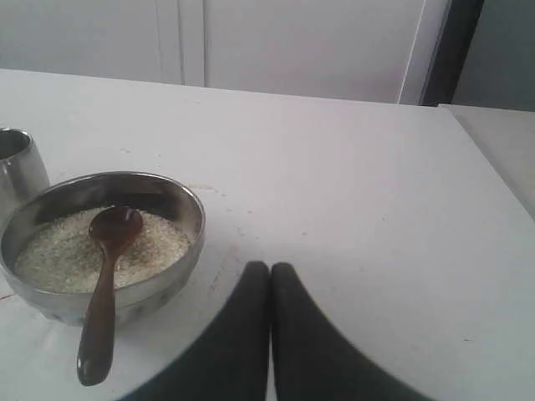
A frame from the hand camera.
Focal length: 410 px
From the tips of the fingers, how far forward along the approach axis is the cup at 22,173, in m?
0.249
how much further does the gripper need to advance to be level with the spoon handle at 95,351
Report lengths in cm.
6.0
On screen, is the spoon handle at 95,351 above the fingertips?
no
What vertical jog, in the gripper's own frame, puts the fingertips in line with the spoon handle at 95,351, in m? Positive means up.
-0.073
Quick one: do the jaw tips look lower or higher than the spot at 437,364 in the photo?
higher
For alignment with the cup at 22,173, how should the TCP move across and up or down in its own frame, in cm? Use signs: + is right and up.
[-21.4, -4.7]
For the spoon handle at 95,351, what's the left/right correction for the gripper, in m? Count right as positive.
-0.083
